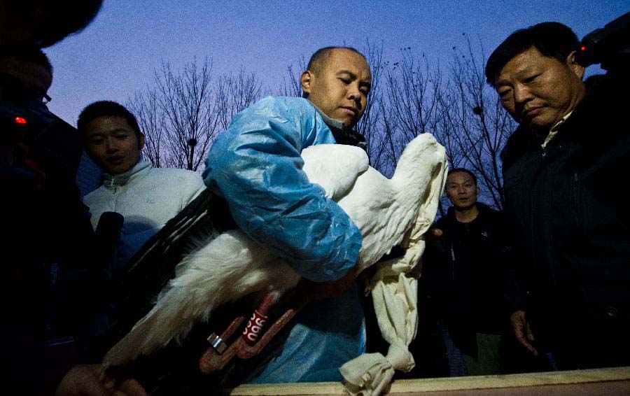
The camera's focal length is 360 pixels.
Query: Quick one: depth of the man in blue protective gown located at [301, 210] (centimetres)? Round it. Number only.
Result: 98
